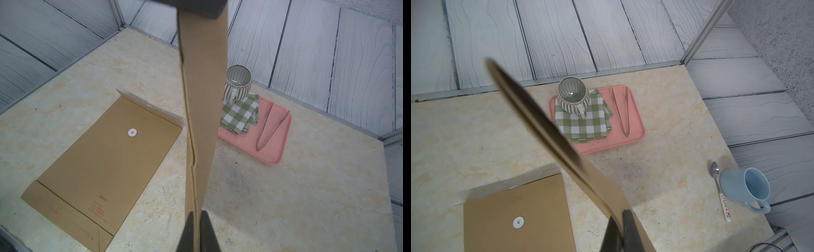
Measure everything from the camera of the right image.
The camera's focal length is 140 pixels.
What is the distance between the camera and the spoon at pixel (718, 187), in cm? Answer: approx. 49.2 cm
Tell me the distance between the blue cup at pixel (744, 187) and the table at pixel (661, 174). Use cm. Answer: approx. 24.0 cm
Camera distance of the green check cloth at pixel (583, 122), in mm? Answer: approx. 468 mm
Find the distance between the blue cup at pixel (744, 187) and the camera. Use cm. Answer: approx. 42.3 cm
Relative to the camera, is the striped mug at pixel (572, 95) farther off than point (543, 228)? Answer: yes
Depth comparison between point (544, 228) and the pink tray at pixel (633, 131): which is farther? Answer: the pink tray at pixel (633, 131)
